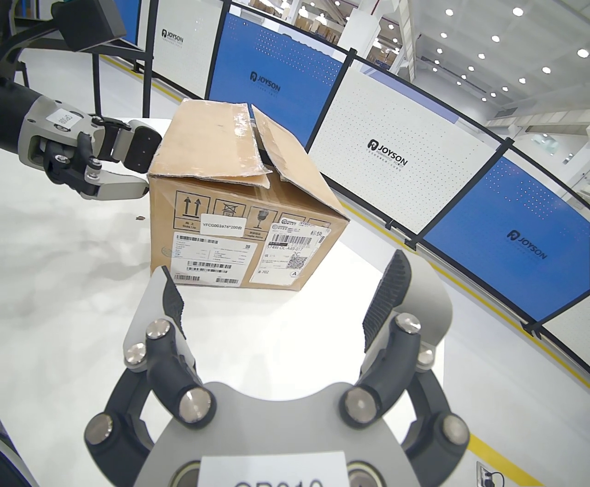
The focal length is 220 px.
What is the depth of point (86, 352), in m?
0.231
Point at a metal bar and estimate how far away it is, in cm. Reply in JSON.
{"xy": [351, 55], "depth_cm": 187.9}
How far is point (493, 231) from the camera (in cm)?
192.4
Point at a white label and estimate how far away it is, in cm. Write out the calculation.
Location: (201, 259)
Opposite edges: (171, 256), (247, 266)
Size in pixels = √((247 - 171)² + (266 - 256)²) = 77 px
Actual size ≈ 9.9 cm
Depth = focal length × actual size / size in pixels = 220 × 9.9 / 77 = 28.3 cm
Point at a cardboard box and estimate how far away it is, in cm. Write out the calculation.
Location: (234, 220)
Opposite edges: (150, 189), (338, 201)
Size in pixels = √((338 - 150)² + (201 - 189)²) = 188 px
Actual size ≈ 22.1 cm
Depth = focal length × actual size / size in pixels = 220 × 22.1 / 188 = 25.9 cm
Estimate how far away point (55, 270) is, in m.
0.276
